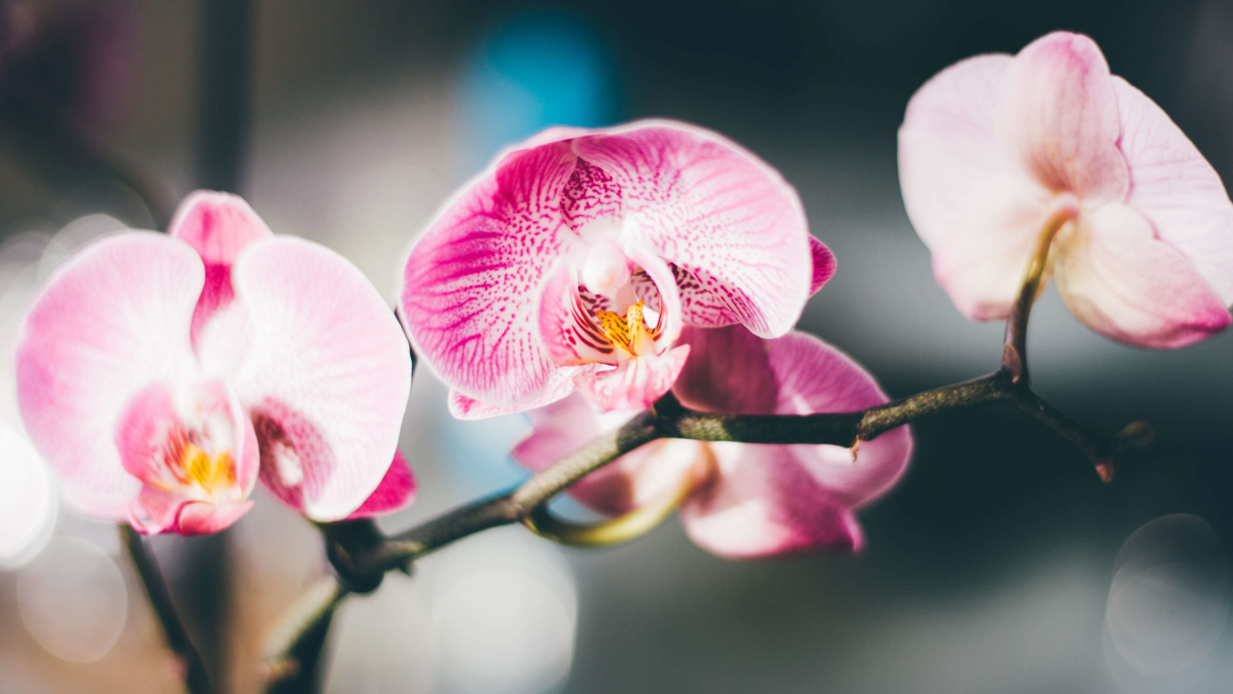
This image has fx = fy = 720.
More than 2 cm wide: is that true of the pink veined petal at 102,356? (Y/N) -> Y.
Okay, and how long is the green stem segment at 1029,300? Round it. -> 3 cm.
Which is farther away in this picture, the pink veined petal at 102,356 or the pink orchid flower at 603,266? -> The pink veined petal.
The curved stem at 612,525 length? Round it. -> 4 cm.
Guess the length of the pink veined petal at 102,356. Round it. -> 6 cm.
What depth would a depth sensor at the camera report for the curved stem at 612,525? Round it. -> 16 cm.
